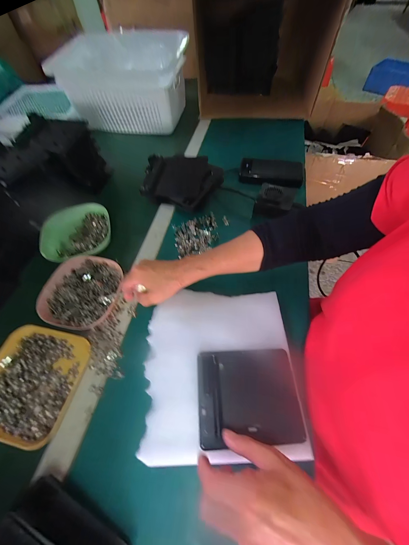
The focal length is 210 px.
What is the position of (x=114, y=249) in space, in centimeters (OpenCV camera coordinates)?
(-19.9, -5.1, 45.4)

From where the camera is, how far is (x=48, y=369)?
0.328 meters

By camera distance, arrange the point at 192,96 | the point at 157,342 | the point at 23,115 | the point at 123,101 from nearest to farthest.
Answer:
the point at 157,342, the point at 123,101, the point at 23,115, the point at 192,96

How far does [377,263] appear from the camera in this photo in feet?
0.723

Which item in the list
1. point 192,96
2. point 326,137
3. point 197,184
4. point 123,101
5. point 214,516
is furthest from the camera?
point 326,137

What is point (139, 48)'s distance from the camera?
0.649 metres

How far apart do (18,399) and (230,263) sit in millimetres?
375

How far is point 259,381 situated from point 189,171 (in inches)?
16.91

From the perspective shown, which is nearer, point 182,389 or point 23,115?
point 182,389

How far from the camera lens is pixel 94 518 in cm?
23.4

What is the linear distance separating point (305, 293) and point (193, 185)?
312 mm

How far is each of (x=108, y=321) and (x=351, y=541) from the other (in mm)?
363

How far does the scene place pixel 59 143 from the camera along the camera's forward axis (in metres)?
0.453

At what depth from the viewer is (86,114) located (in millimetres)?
657

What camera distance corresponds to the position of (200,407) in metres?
0.270

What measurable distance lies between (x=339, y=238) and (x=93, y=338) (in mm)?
400

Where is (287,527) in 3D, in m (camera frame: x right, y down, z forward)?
(0.067, 0.206, 0.167)

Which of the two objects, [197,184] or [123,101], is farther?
[123,101]

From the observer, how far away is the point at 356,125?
3.463 feet

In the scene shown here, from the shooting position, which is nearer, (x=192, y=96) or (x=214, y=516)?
(x=214, y=516)

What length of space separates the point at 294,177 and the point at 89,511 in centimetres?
67.4

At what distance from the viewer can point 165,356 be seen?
0.322m

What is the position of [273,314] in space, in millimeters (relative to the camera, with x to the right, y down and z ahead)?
(115, 70, 343)
